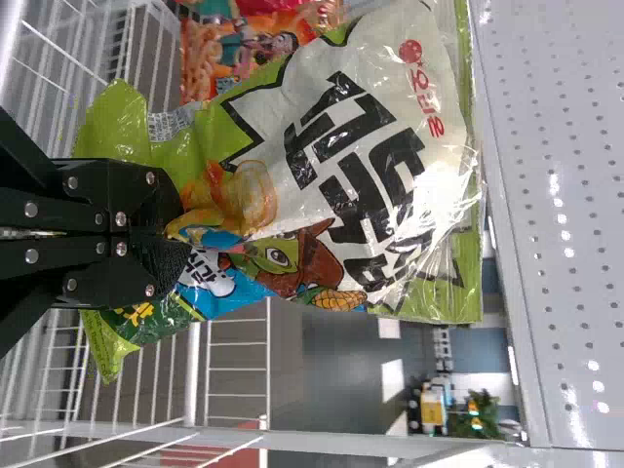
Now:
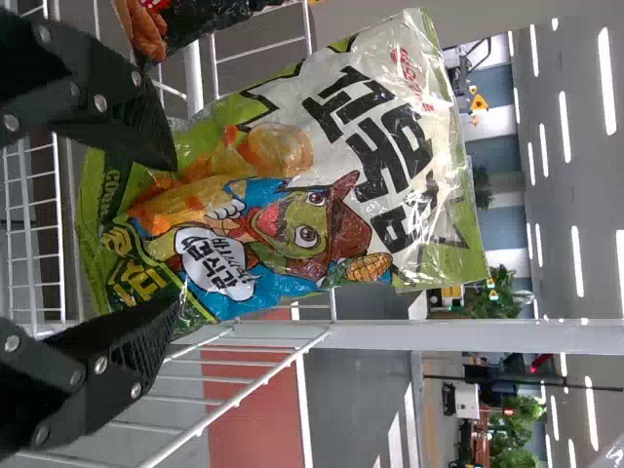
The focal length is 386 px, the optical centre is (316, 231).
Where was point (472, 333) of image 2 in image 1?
[349, 442]
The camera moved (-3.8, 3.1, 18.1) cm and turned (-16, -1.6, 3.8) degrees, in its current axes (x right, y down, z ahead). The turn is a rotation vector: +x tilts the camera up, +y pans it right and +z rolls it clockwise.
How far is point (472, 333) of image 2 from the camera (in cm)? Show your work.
Same point in image 1: (349, 442)
Lens distortion: small
With the camera's turn undone = (349, 442) rotated by (16, 1.6, -3.8) degrees = (365, 316)
Shift in x = 365 − 472 = -107 px
Pixels from centre = 365 − 316 = 49 px
Depth = (focal length × move right − pixels from centre × move ahead) / shift = (386 × (-3.8) − 49 × 18.1) / (-107) = (-1466.8 − 886.9) / (-107) = -2353.7 / (-107) = 22.0 cm
